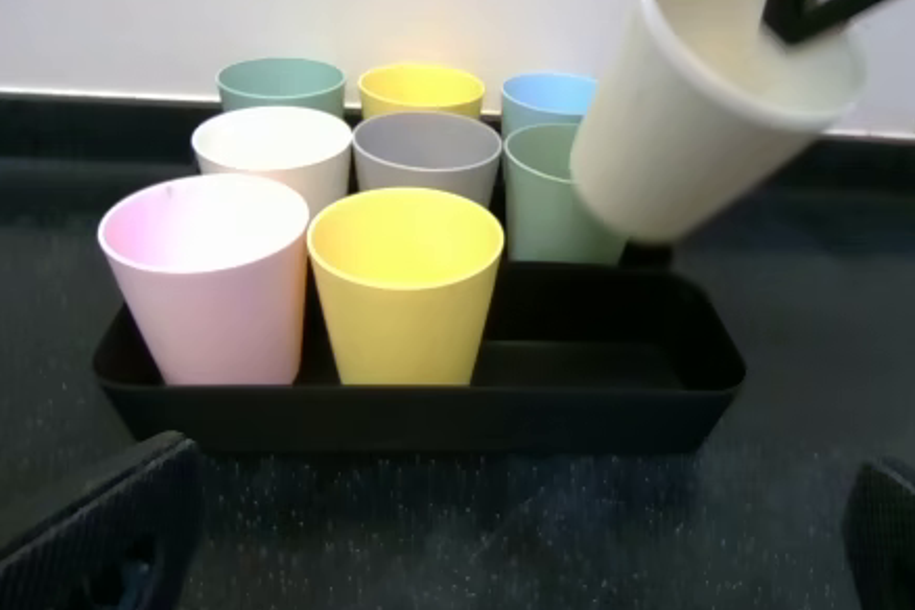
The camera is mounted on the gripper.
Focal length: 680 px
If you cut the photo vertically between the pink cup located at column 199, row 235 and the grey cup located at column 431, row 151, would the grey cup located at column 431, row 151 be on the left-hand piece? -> no
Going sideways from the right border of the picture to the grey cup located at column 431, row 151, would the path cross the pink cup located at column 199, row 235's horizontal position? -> no
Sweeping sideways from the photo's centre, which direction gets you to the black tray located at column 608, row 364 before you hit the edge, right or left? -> right
